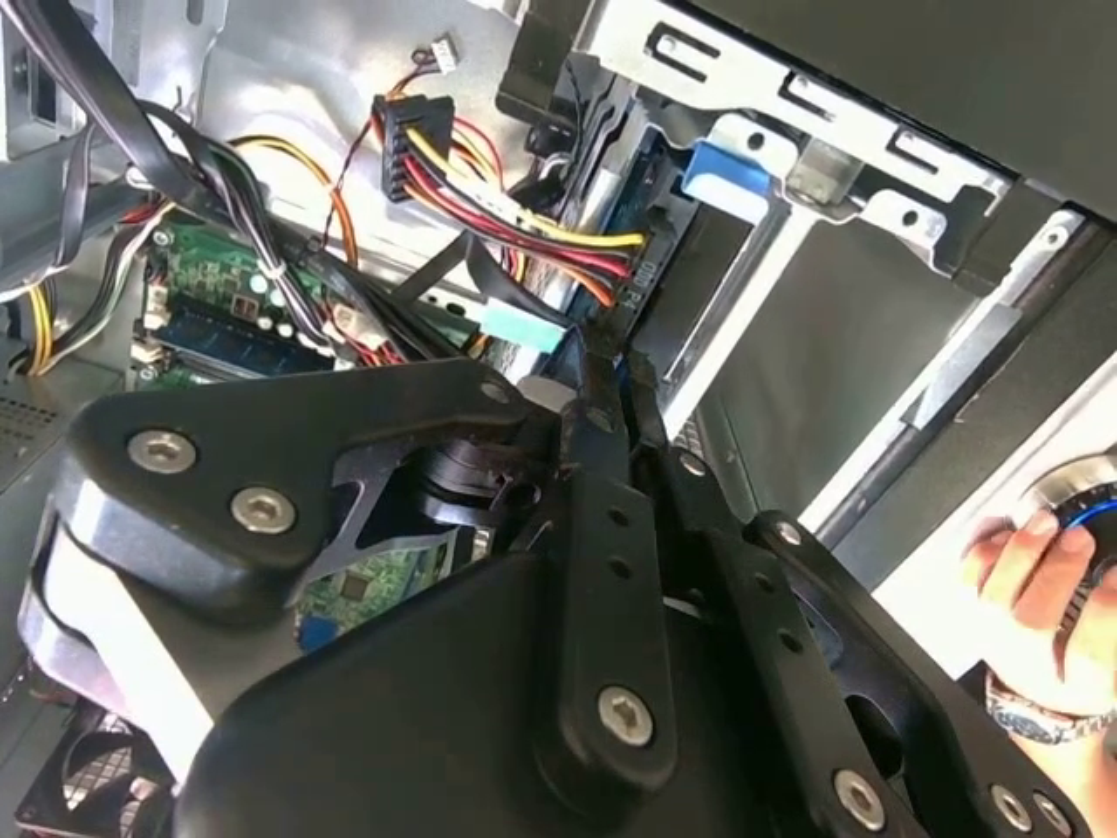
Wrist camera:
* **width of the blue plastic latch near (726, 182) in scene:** 1.1 centimetres
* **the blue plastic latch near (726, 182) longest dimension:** 1.6 centimetres
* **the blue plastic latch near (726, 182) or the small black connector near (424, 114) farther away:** The small black connector
